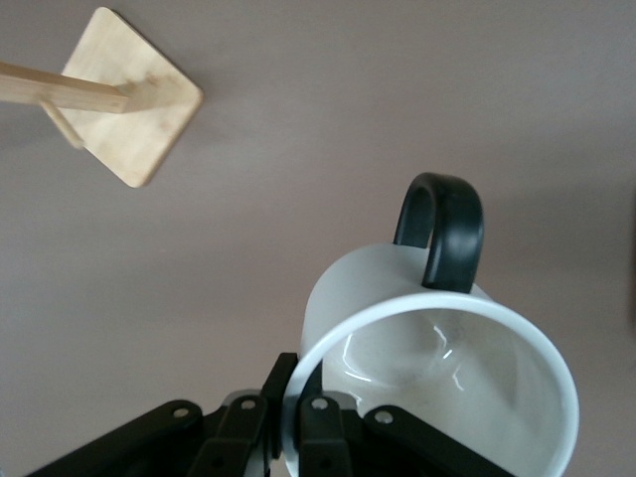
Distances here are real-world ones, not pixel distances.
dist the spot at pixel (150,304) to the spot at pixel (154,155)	8.5 inches
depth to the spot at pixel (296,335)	21.0 inches
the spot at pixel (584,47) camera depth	15.6 inches
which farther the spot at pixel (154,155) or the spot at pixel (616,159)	The spot at pixel (154,155)
